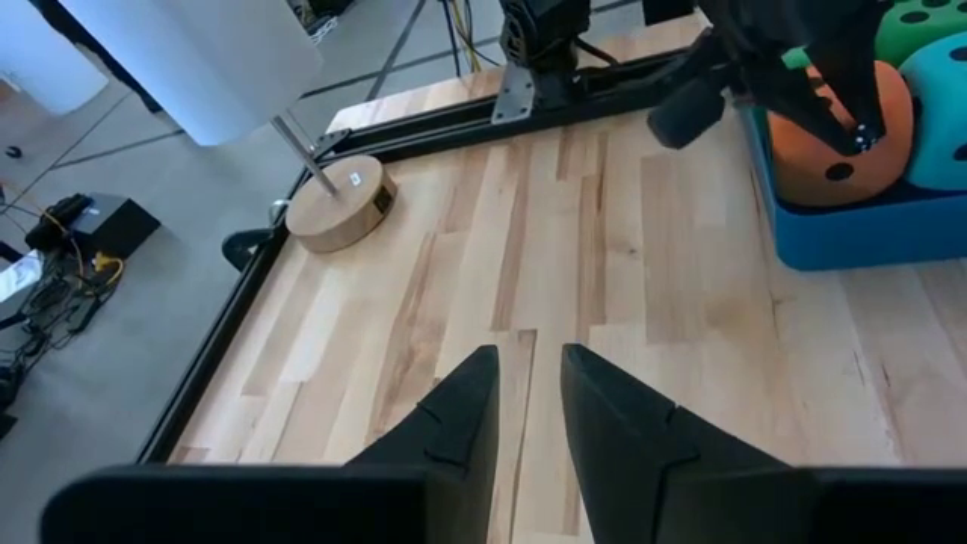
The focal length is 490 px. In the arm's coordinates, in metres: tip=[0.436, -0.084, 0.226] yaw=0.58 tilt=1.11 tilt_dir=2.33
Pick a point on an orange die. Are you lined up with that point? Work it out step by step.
Orange die: pixel (874, 170)
Spot straight below the gripper: below the picture
Gap right in the picture ~ 0.208 m
Gap up in the picture ~ 0.226 m
Picture right, in the arm's axes = (cos(yaw), sin(yaw)) = (cos(0.58), sin(0.58)) = (0.836, 0.548)
Picture up, in the arm's axes = (-sin(yaw), cos(yaw)) = (-0.548, 0.836)
Move = gap right * picture right + gap up * picture up = 0.208 * (0.836, 0.548) + 0.226 * (-0.548, 0.836) = (0.050, 0.303) m
New position = tip + move = (0.436, -0.084) + (0.050, 0.303) = (0.486, 0.219) m
Distance to move = sqrt(0.050**2 + 0.303**2) = 0.307 m
Lined up (within 0.02 m)? 0.307 >= 0.02, so no
